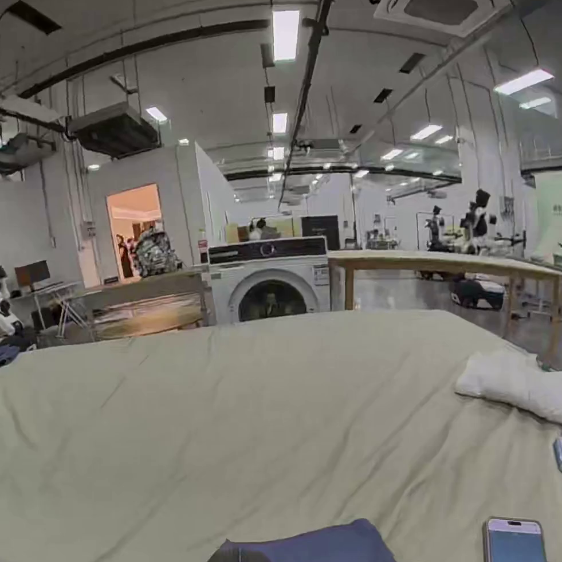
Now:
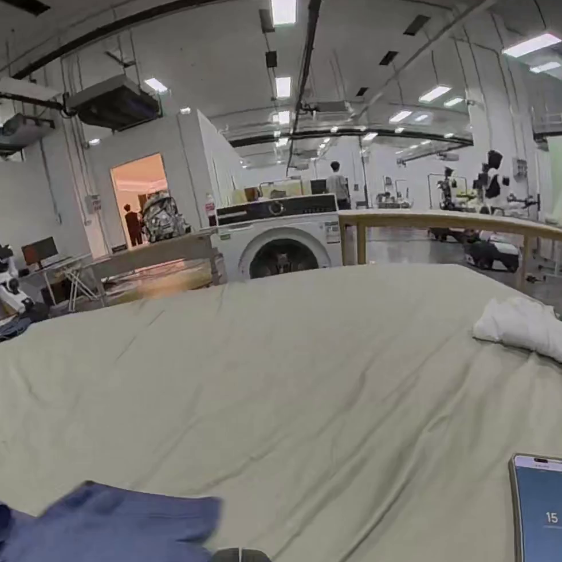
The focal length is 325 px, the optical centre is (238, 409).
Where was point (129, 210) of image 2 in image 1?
[122, 240]
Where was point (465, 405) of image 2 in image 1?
[444, 465]
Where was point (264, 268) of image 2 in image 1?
[253, 307]
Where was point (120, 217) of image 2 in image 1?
[114, 246]
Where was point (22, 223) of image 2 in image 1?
[17, 244]
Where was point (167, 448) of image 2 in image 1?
[155, 503]
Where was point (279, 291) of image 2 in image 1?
[268, 339]
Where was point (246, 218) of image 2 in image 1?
[237, 258]
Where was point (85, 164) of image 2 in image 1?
[83, 189]
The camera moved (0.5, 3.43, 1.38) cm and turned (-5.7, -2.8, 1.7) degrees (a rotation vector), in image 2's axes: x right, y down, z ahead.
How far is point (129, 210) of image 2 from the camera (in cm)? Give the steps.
Match in image 1: (122, 240)
Lens distortion: too large to triangulate
Depth: about 578.8 cm
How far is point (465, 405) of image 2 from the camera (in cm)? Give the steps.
Match in image 1: (444, 465)
Lens distortion: too large to triangulate
Depth: about 34.5 cm
